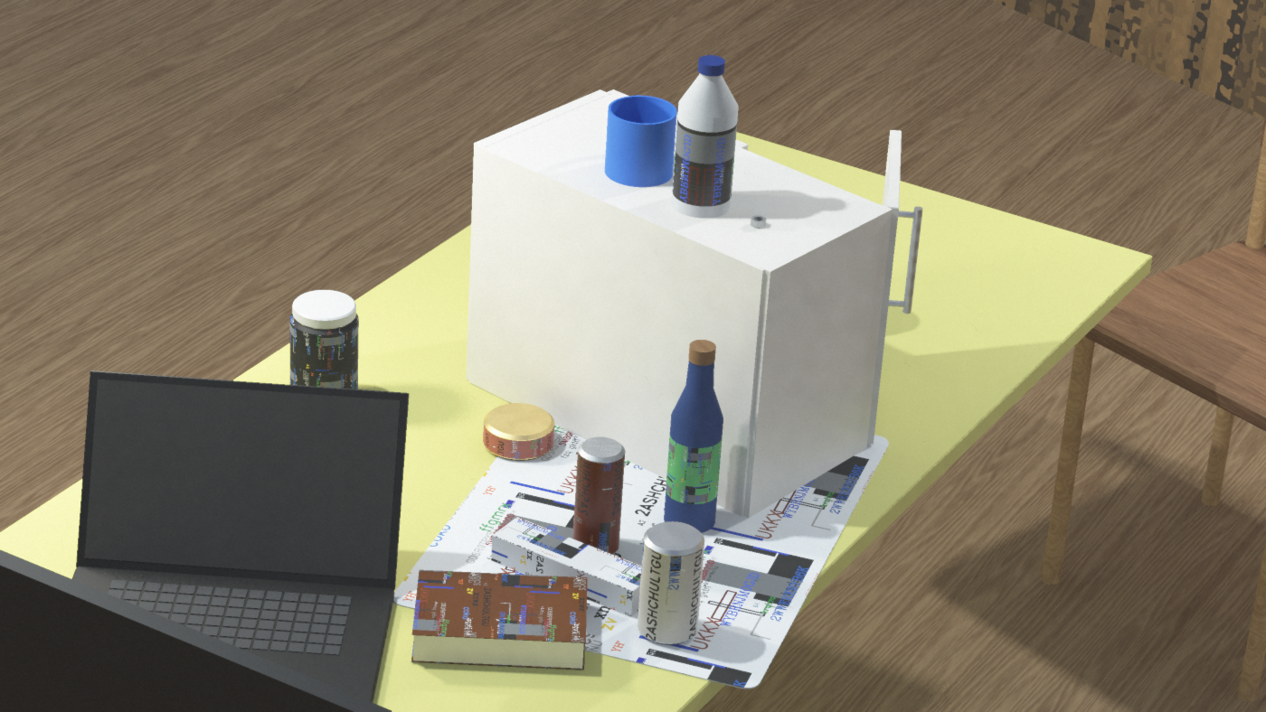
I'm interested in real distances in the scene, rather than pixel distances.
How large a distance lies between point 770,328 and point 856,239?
0.534 ft

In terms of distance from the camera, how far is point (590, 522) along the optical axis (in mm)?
3470

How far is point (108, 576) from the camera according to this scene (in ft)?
11.116

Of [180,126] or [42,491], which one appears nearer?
[42,491]

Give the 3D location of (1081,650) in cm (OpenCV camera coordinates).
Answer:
(65.8, 43.2, 453.3)

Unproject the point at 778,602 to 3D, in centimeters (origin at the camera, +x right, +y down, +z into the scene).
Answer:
(16.2, 27.4, 344.0)

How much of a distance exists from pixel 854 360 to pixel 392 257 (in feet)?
6.517

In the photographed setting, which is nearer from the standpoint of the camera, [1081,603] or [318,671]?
[318,671]

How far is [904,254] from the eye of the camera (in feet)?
13.807

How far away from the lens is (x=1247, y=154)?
608.6cm

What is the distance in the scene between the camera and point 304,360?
3693mm

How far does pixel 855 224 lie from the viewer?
354.8 centimetres

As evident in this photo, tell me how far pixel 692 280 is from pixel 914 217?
0.409m

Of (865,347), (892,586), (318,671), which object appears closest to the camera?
(318,671)

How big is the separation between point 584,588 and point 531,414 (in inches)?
14.97

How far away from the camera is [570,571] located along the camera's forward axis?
11.222ft

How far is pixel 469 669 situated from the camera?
10.812 ft

